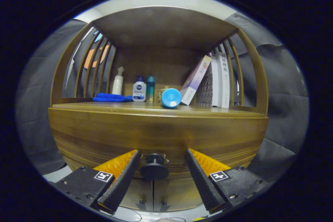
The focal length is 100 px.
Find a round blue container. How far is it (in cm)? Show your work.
Position in the image: (170, 97)
Edges: (161, 98), (181, 98)
Apparent size = 181 - 161 = 20 px
Real size ≈ 3.2 cm
Depth = focal length × real size / apparent size = 100 × 3.2 / 20 = 16.0 cm
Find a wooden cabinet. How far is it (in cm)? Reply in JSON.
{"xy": [158, 136], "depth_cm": 13.5}
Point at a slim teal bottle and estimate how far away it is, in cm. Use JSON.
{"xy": [150, 87], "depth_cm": 44.5}
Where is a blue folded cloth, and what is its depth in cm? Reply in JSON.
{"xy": [111, 97], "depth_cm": 32.7}
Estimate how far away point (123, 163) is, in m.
0.10
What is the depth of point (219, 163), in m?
0.09
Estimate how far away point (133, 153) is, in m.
0.13
